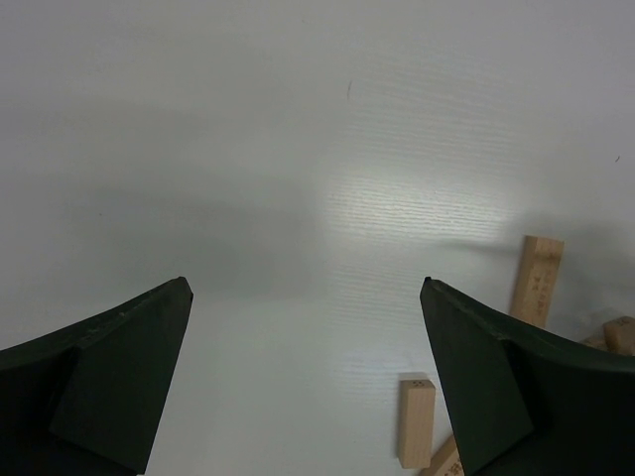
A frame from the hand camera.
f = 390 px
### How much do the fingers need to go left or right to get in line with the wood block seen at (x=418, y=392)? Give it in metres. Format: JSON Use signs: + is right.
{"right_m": 0.088}

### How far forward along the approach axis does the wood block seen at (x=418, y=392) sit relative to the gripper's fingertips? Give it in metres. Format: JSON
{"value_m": 0.027}

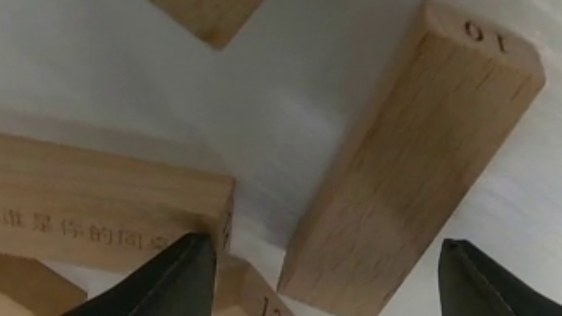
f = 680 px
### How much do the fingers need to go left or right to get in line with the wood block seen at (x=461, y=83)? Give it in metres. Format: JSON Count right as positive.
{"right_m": 0.025}

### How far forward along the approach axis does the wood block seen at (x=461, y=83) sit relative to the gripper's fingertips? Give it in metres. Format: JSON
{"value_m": 0.007}

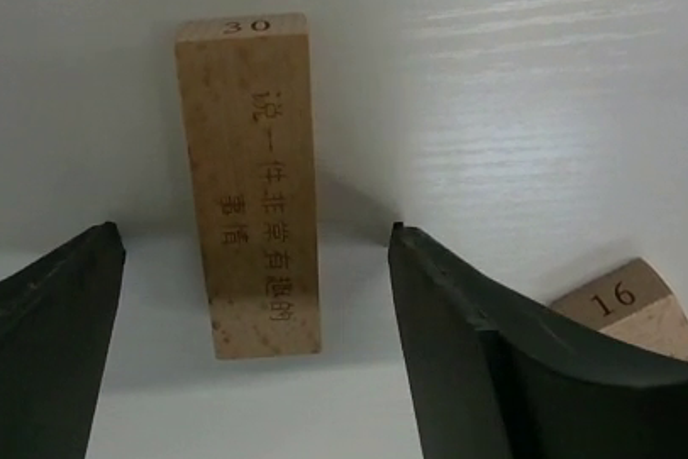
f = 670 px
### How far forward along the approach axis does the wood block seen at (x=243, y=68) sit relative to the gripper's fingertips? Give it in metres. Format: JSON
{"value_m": 0.008}

